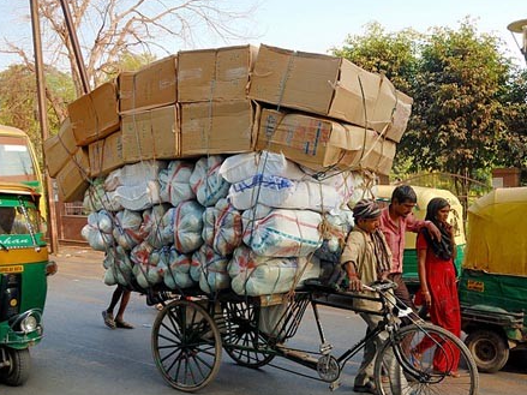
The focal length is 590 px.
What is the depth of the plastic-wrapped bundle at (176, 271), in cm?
480.5
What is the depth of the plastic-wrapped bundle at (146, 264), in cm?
502.7
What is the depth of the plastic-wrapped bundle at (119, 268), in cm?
532.4
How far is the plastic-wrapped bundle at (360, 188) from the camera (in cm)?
507.4
